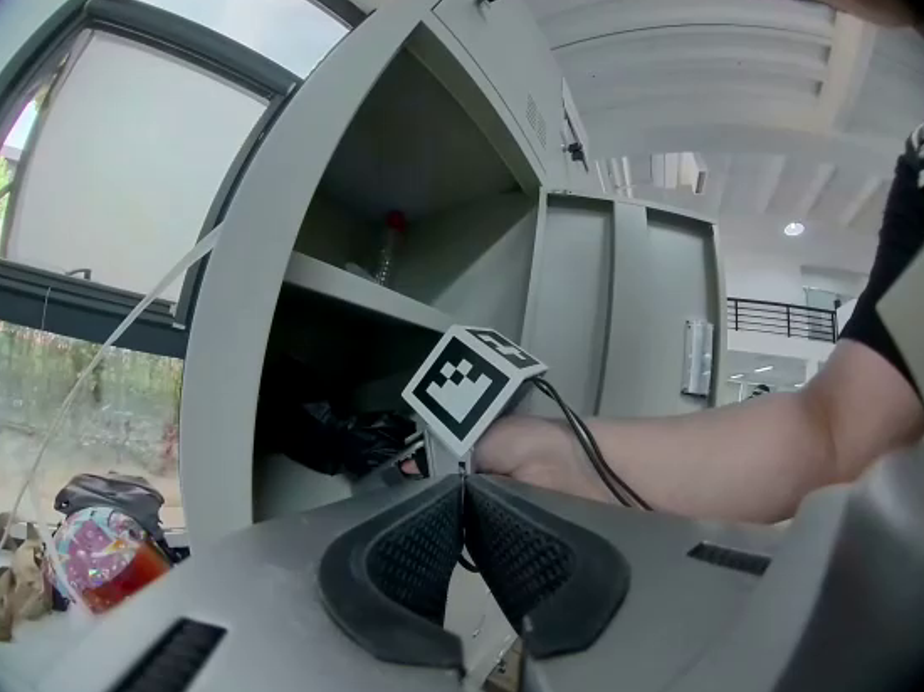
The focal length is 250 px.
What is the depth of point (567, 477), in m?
0.18
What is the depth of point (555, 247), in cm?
29.7
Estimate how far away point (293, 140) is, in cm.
8.0
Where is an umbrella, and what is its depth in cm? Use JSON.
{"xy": [335, 430], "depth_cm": 23.6}
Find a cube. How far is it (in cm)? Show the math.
Location: (471, 390)
Edge pixels: (432, 351), (501, 413)
Size in pixels = √((501 − 432)² + (413 − 351)²) = 93 px
Real size ≈ 6.7 cm
Depth = focal length × real size ÷ size in pixels = 250 × 6.7 ÷ 93 = 18.0 cm
